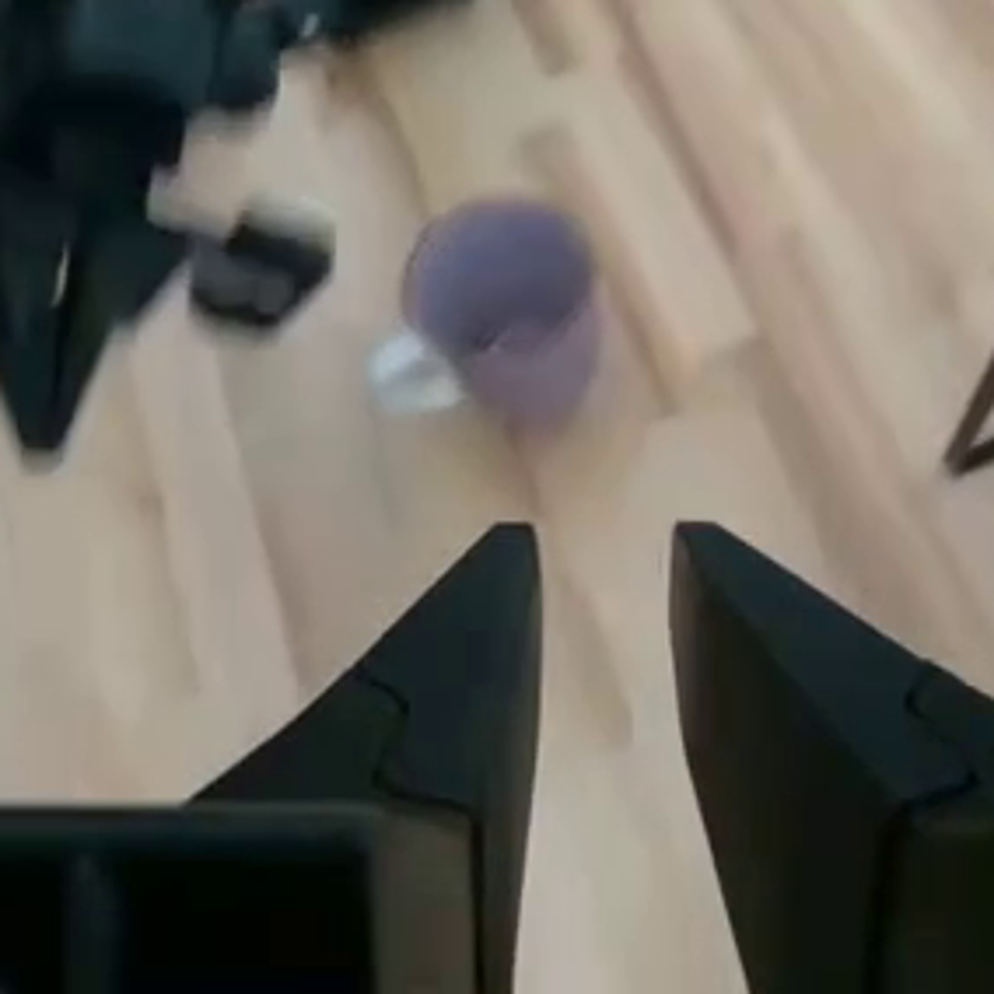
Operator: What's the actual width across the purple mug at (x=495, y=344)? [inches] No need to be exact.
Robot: About 3 in.
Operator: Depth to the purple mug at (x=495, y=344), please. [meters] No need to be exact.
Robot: About 0.53 m.
